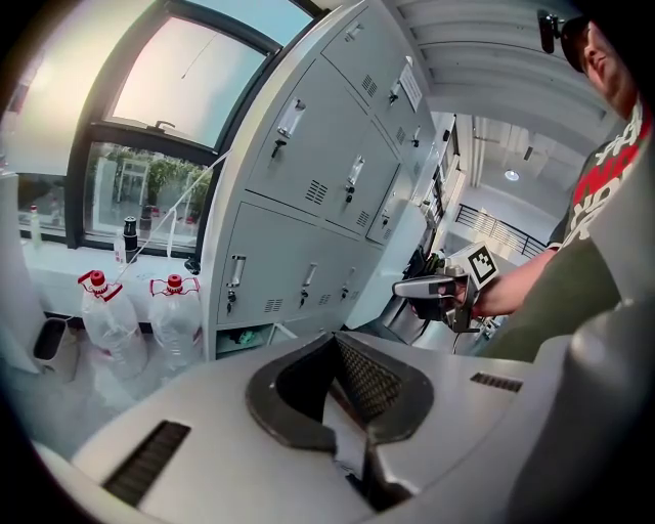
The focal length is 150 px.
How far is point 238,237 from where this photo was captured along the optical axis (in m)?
0.384

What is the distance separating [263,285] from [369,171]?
1.984 ft

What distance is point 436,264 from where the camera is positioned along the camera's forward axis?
57.09 inches

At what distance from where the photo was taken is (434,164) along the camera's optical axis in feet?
4.301

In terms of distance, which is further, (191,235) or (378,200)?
(191,235)

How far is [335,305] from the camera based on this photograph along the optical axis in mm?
905

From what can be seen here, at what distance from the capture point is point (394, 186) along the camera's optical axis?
0.713m

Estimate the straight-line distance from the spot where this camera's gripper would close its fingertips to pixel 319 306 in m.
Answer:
0.727

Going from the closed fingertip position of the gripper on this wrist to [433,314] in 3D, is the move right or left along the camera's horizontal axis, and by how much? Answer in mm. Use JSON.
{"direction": "right", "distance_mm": 201}

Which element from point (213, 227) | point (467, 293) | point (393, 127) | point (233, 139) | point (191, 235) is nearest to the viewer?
point (467, 293)

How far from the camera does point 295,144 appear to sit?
35.3cm

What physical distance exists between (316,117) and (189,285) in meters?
0.838

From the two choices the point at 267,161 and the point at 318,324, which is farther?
the point at 318,324

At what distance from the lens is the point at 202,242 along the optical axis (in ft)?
2.730

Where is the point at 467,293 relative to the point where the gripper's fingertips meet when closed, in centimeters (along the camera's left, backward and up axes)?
(-22.0, -9.3, -0.1)

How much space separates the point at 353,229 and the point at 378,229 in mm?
183

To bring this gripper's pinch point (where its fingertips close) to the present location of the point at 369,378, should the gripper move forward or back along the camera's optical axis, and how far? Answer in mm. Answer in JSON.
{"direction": "back", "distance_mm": 40}

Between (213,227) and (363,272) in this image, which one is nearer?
(213,227)

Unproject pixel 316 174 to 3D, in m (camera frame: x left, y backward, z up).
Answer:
(0.039, -0.440, 0.267)

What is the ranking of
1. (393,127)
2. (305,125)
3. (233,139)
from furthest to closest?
(233,139) → (393,127) → (305,125)

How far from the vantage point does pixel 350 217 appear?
2.066 feet

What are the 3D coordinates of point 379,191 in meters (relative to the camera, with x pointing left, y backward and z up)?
(-0.233, -0.671, 0.323)

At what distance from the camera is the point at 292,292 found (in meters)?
0.619

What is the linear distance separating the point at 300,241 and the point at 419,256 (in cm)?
143.7

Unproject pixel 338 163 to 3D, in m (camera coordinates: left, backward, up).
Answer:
(-0.029, -0.465, 0.325)

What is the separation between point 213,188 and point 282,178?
2.288ft

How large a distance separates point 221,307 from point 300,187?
0.458 metres
